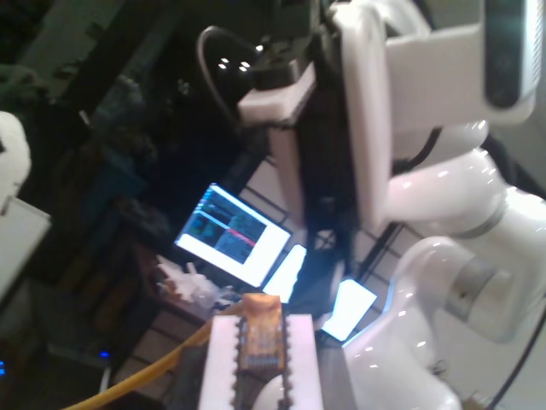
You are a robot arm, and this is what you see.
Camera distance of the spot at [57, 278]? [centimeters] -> 274.5 centimeters.
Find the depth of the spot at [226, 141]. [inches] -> 134.8 inches.
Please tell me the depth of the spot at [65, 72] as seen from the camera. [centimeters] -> 306.6 centimeters.
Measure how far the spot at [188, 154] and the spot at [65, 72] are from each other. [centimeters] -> 84.5 centimeters.
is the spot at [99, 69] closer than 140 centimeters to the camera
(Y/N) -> N.
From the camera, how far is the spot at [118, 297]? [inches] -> 96.6 inches.
